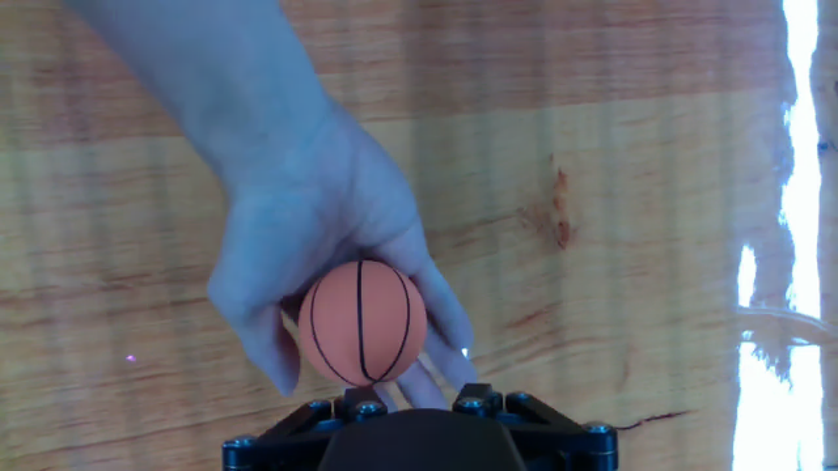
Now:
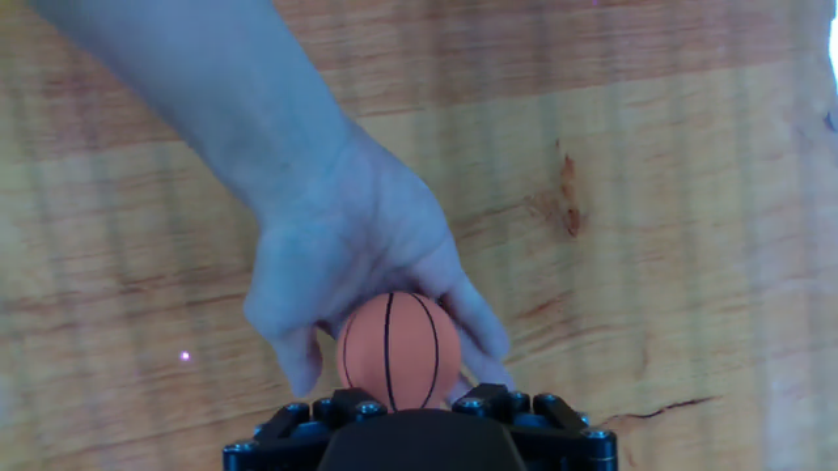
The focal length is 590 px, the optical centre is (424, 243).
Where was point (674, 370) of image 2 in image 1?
[654, 383]
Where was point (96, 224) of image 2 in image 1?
[80, 217]
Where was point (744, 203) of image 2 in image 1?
[725, 223]
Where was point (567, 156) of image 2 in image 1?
[560, 170]
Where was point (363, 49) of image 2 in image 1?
[365, 54]
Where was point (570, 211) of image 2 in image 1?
[560, 224]
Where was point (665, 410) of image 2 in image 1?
[643, 422]
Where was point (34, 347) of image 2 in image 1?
[7, 342]
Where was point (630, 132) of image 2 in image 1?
[621, 150]
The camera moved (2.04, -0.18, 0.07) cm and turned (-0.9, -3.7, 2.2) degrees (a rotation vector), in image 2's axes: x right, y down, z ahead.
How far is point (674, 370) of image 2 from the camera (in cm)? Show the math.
Match in image 1: (654, 383)
Lens distortion: small
Corrected for the turn = (654, 383) rotated by (0.9, 3.7, -2.2) degrees = (703, 367)
Shift in x = 703 - 674 = 29 px
Pixels from centre = 703 - 424 = 279 px
Depth = (focal length * move right - pixels from centre * move ahead) / shift = (590 * 2.04 - 279 * 0.07) / 29 = (1203.6 - 19.53) / 29 = 1184.07 / 29 = 40.8 cm
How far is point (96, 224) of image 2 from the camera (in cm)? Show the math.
Match in image 1: (80, 217)
Lens distortion: small
Corrected for the turn = (80, 217) rotated by (0.9, 3.7, -2.2) degrees = (128, 221)
Shift in x = 128 - 96 = 32 px
Pixels from centre = 128 - 424 = -296 px
Depth = (focal length * move right - pixels from centre * move ahead) / shift = (590 * 2.04 - (-296) * 0.07) / 32 = (1203.6 - (-20.72)) / 32 = 1224.32 / 32 = 38.3 cm
